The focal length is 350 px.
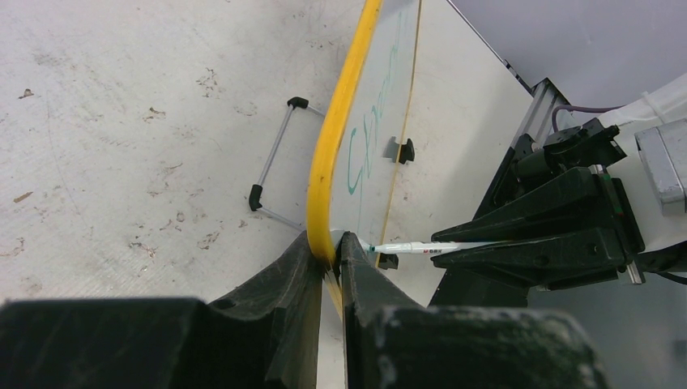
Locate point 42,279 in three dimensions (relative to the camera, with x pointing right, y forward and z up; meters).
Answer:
(-0.223, 0.258, -0.060)

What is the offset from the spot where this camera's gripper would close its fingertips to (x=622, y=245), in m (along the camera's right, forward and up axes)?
(0.175, 0.059, -0.011)

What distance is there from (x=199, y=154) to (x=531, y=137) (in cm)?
56.4

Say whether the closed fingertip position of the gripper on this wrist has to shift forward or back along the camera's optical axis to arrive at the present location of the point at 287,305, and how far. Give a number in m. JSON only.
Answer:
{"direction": "back", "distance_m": 0.075}

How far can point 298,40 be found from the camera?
457 millimetres

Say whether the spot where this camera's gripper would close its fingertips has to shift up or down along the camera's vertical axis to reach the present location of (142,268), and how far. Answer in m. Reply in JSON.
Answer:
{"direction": "down", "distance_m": 0.041}

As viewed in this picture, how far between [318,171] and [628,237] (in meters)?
0.214

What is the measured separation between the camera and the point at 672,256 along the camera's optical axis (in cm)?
24.6

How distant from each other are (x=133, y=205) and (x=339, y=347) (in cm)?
23.3

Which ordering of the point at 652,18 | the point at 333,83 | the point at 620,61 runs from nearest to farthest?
the point at 333,83 → the point at 652,18 → the point at 620,61

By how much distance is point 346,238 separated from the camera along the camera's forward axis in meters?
0.132

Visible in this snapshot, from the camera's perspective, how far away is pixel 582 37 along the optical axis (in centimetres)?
65.6

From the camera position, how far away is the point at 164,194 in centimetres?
31.7

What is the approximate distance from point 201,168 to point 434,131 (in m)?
0.336

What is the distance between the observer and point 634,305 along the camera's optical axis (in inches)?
24.39

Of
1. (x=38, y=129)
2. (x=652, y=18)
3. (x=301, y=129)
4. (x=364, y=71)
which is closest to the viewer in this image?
(x=364, y=71)

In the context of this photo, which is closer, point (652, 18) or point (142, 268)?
point (142, 268)

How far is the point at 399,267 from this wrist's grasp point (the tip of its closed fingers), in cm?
27.9

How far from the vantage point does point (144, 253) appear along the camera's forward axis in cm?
29.4

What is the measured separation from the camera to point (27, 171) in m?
0.276

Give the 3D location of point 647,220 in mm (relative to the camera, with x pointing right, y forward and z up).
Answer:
(183, 207, -13)

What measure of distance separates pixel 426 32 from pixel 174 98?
0.441 m

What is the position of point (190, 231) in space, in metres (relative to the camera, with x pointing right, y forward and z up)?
(-0.137, 0.317, -0.029)

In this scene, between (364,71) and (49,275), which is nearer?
(364,71)

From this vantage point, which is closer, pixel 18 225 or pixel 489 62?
pixel 18 225

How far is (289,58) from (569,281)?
1.246 feet

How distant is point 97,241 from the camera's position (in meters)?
0.281
